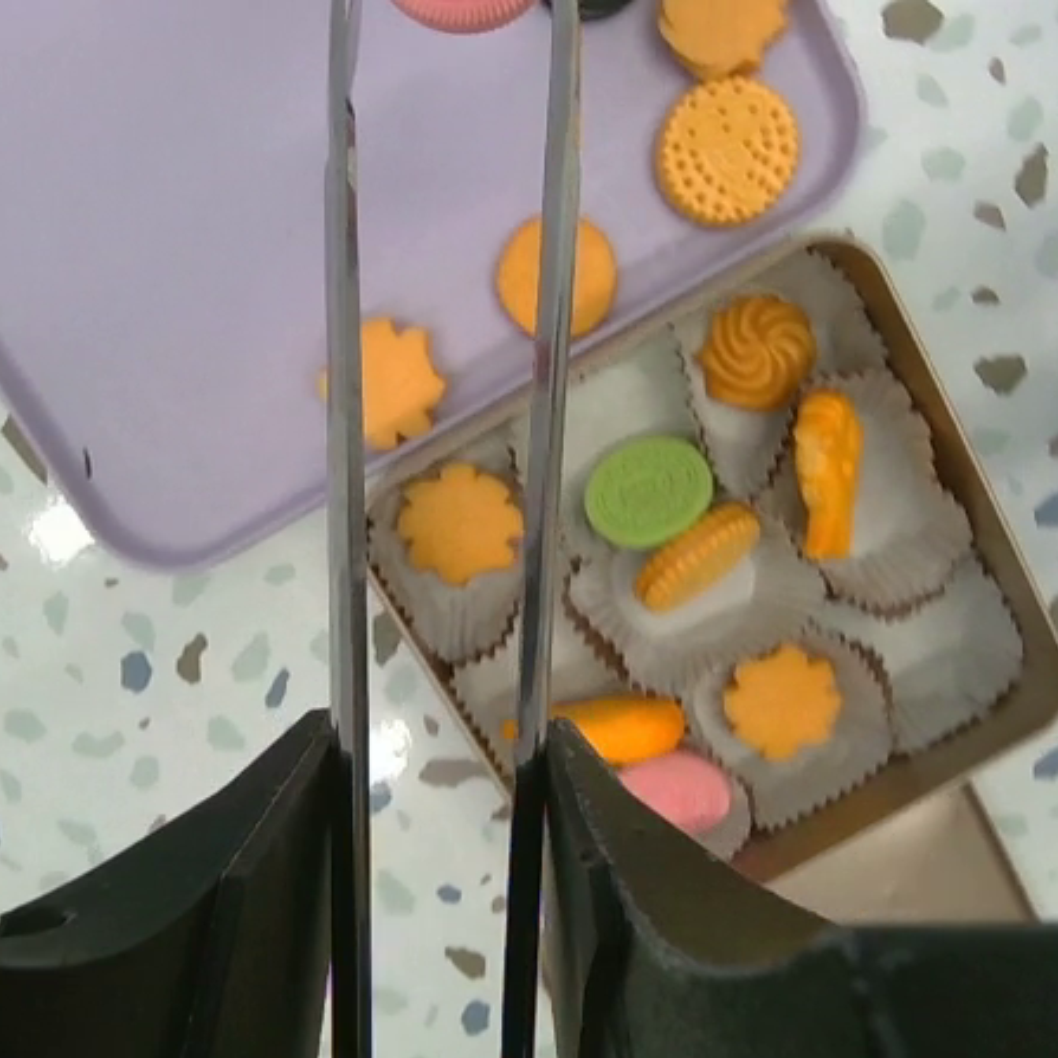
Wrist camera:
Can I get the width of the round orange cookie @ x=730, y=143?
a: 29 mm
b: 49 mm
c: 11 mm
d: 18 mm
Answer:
b
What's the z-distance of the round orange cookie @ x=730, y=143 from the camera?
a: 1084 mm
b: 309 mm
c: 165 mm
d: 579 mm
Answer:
b
